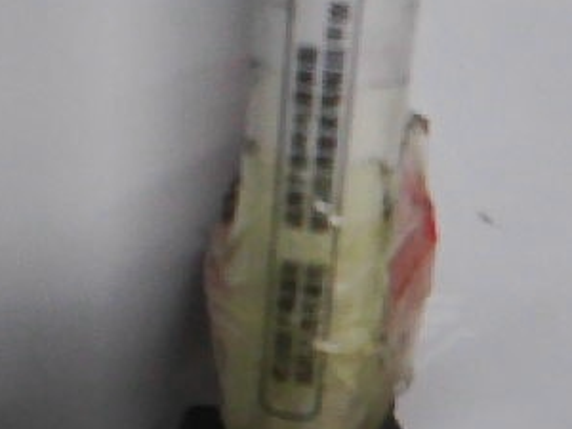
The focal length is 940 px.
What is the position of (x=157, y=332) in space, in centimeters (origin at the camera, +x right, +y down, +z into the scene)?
(-1.7, 1.5, 12.2)

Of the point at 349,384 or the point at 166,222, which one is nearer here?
the point at 349,384

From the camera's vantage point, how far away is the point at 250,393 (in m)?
0.095

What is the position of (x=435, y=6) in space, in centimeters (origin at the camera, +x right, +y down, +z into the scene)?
(1.8, -2.5, 11.4)

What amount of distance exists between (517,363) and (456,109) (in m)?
0.047

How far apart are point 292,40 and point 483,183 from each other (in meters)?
0.054

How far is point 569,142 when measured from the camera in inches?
5.13

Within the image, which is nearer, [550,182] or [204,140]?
[204,140]

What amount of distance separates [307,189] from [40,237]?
0.040 metres

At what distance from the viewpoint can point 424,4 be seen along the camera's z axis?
11.3 centimetres

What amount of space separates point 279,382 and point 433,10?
1.97 inches

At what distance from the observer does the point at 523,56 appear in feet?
0.399

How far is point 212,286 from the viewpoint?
0.320 feet

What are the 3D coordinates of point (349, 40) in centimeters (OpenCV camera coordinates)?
(0.6, -1.5, 8.2)

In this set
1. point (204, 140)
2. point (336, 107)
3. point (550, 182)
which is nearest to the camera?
point (336, 107)

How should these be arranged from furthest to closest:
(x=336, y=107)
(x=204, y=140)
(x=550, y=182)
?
(x=550, y=182) → (x=204, y=140) → (x=336, y=107)

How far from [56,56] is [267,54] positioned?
0.029m

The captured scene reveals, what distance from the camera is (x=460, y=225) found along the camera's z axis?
0.131 meters

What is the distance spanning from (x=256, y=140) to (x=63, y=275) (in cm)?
3.9

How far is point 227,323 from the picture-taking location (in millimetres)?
95

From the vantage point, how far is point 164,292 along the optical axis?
12.0 centimetres

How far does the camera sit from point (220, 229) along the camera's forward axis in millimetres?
96

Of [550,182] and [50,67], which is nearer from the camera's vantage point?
[50,67]
